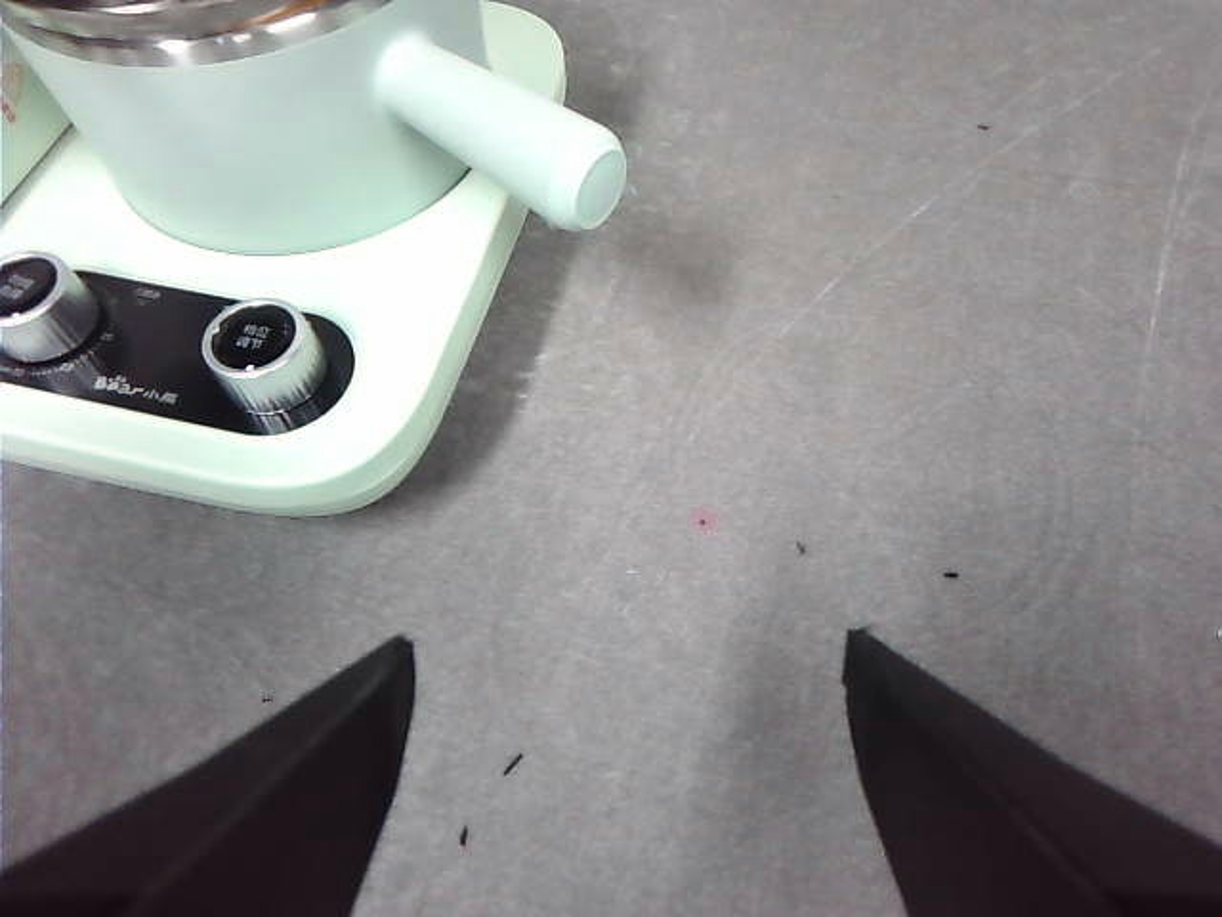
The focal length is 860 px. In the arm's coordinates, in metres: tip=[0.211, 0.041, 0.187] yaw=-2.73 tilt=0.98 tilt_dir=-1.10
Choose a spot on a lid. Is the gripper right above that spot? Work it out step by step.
Lid: pixel (146, 33)
Spot straight below the gripper: (667, 874)
Gap right in the image ≈ -0.140 m
Gap up in the image ≈ 0.190 m
Image right, in the arm's axes = (cos(yaw), sin(yaw)) = (cos(-2.73), sin(-2.73)) = (-0.916, -0.400)
Image up, in the arm's axes = (-sin(yaw), cos(yaw)) = (0.400, -0.916)
Move = gap right · image right + gap up · image up = -0.140 · (-0.916, -0.400) + 0.190 · (0.400, -0.916) = (0.204, -0.118) m
New position = tip + move = (0.211, 0.041) + (0.204, -0.118) = (0.415, -0.077) m
Distance to move = √(0.204² + (-0.118)²) = 0.236 m
Lined up (within 0.02 m)? 0.236 ≥ 0.02, so no
